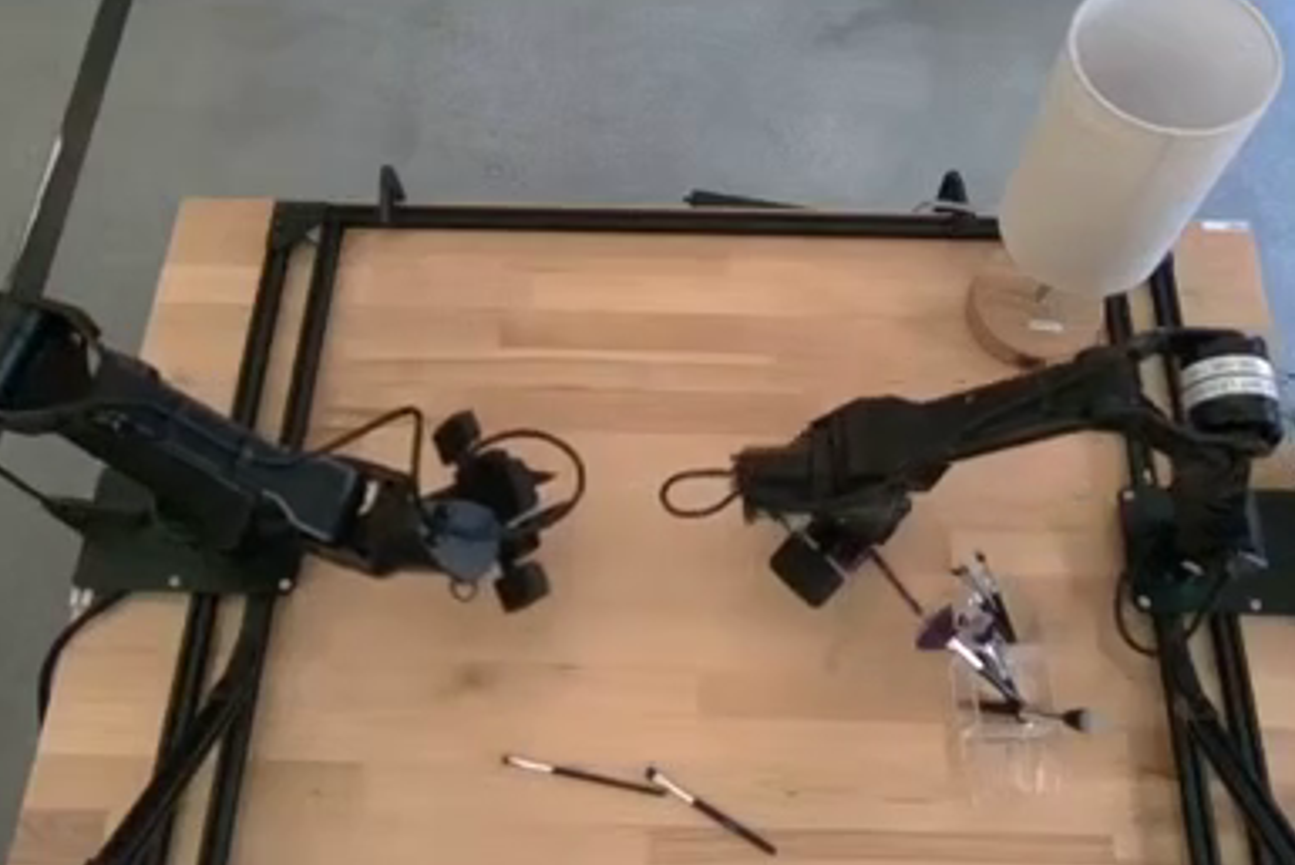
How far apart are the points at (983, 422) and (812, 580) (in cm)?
26.8
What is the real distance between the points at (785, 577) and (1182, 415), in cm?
37.7
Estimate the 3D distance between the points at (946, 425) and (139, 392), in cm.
55.6
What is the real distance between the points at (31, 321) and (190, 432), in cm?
12.1
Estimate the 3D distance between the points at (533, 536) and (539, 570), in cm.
3.5
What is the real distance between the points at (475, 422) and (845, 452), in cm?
34.7
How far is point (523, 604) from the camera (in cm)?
93.6
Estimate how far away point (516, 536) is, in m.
0.95
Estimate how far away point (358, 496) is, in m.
0.85
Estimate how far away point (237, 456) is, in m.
0.78
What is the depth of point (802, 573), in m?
0.96
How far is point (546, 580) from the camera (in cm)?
93.9
